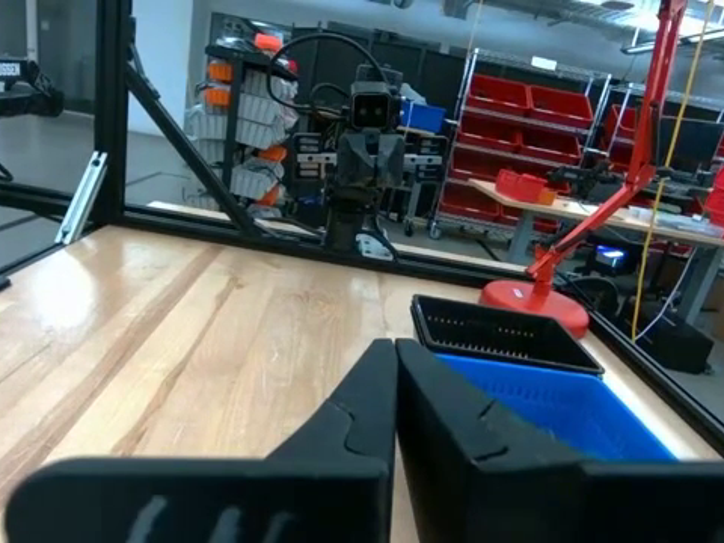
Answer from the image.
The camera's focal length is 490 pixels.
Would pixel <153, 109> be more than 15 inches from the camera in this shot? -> Yep.
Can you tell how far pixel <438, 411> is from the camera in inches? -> ~2.8 inches.
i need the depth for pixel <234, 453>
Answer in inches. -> ~13.0 inches.
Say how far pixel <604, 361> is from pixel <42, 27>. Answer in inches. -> ~213.1 inches.
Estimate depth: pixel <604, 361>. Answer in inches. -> ~23.5 inches.
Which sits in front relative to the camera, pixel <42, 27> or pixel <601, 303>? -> Pixel <601, 303>.
